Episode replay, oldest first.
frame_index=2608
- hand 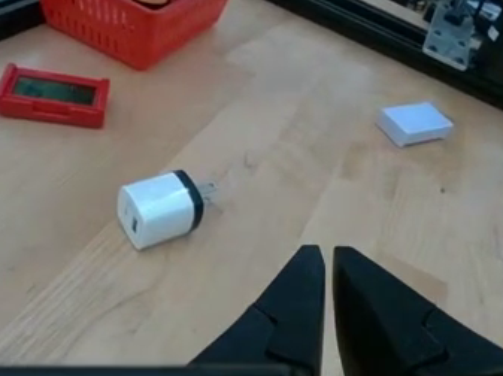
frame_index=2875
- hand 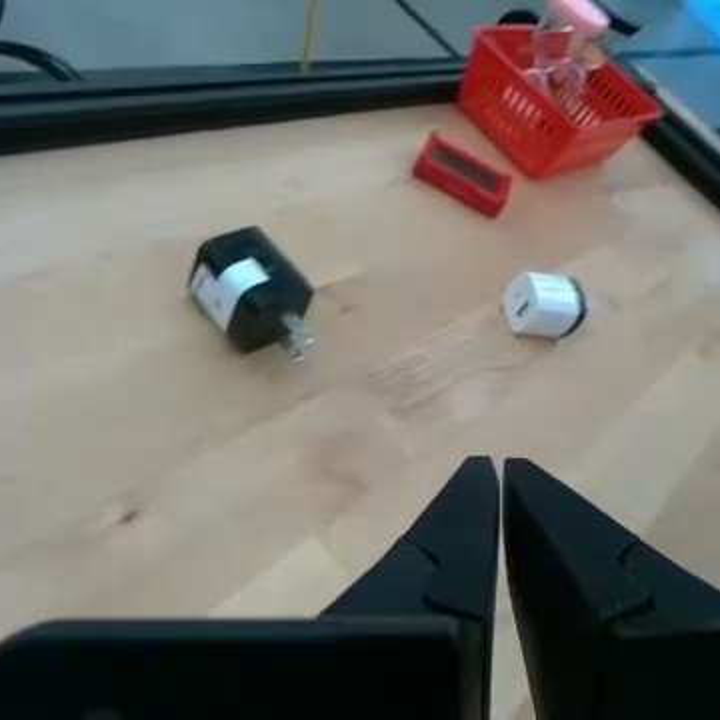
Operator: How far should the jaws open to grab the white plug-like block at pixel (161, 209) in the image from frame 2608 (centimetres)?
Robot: 3.2
